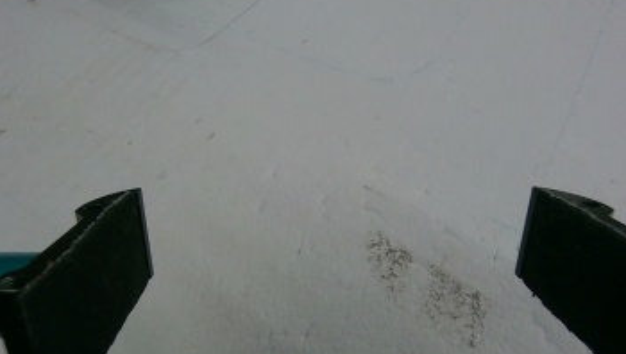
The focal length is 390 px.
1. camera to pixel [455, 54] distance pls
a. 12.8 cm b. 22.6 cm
b
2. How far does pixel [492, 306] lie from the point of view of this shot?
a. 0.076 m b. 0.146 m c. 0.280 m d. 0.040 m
b
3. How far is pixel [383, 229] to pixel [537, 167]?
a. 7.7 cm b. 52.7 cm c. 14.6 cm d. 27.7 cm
a
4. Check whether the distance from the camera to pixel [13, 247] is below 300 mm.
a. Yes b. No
a
